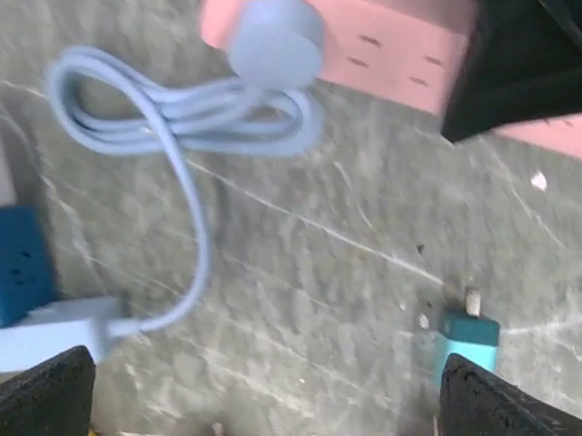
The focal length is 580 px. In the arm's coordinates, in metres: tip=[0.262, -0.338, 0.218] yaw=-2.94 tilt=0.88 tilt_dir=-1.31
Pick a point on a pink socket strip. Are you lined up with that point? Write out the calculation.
Pink socket strip: at (369, 30)
Going straight down, the gripper lands at: (306, 321)
Offset right in the picture ≈ 0.030 m
Offset up in the picture ≈ 0.120 m
Picture right, in the arm's axes = (cos(yaw), sin(yaw)) = (cos(-2.94), sin(-2.94)) = (-0.980, -0.200)
Picture up, in the arm's axes = (-sin(yaw), cos(yaw)) = (0.200, -0.980)
Move = offset right × picture right + offset up × picture up = 0.030 × (-0.980, -0.200) + 0.120 × (0.200, -0.980) = (-0.005, -0.124) m
Target = tip + move = (0.262, -0.338) + (-0.005, -0.124) = (0.257, -0.462) m
Length of the move = √((-0.005)² + (-0.124)²) = 0.124 m
Lined up (within 0.02 m)? 0.124 ≥ 0.02, so no
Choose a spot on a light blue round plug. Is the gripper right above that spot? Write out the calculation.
Light blue round plug: at (274, 38)
Going straight down, the gripper lands at: (306, 321)
Offset right in the picture ≈ -0.006 m
Offset up in the picture ≈ 0.111 m
Picture right, in the arm's axes = (cos(yaw), sin(yaw)) = (cos(-2.94), sin(-2.94)) = (-0.980, -0.200)
Picture up, in the arm's axes = (-sin(yaw), cos(yaw)) = (0.200, -0.980)
Move = offset right × picture right + offset up × picture up = -0.006 × (-0.980, -0.200) + 0.111 × (0.200, -0.980) = (0.028, -0.108) m
Target = tip + move = (0.262, -0.338) + (0.028, -0.108) = (0.290, -0.446) m
Length of the move = √(0.028² + (-0.108)²) = 0.112 m
Lined up (within 0.02 m)? 0.112 ≥ 0.02, so no
